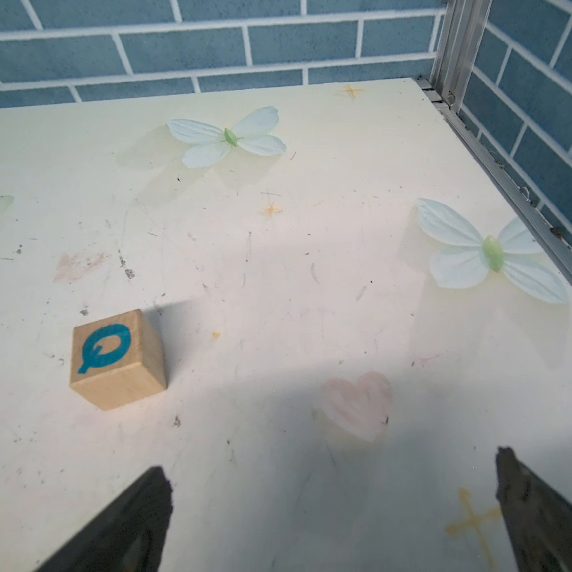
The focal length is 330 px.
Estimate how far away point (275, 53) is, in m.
0.373
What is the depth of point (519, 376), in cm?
18.1
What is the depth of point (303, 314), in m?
0.200
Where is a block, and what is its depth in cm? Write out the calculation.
Pixel: (117, 369)
Opposite edges: (103, 319), (127, 403)
Size in pixels = √((127 − 103)² + (403 − 319)²) = 87 px
True size ≈ 3.9 cm
Distance = focal length × true size ÷ size in pixels = 330 × 3.9 ÷ 87 = 14.8 cm
